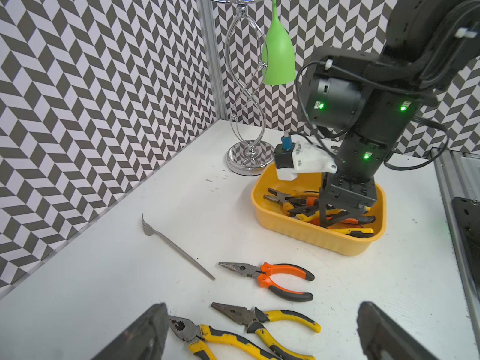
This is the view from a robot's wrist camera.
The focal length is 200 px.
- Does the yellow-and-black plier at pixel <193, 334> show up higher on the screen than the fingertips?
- No.
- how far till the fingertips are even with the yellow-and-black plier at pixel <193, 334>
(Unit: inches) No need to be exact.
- 4 in.
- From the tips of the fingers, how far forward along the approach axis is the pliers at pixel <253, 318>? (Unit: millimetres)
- 123 mm.
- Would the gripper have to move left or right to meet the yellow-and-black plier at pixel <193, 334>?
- Left.
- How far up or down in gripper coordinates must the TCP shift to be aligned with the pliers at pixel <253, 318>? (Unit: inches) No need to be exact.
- 8 in down.
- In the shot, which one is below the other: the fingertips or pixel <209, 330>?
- Pixel <209, 330>.
